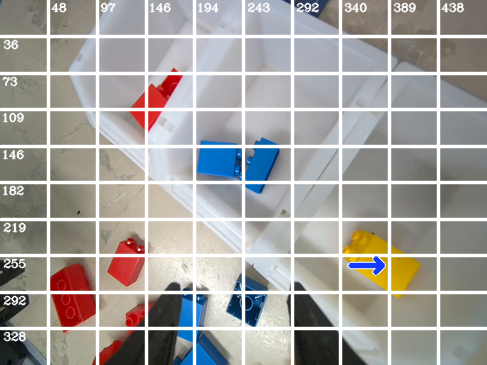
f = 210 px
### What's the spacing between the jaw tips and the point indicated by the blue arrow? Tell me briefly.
About 14.2 cm straight-line.

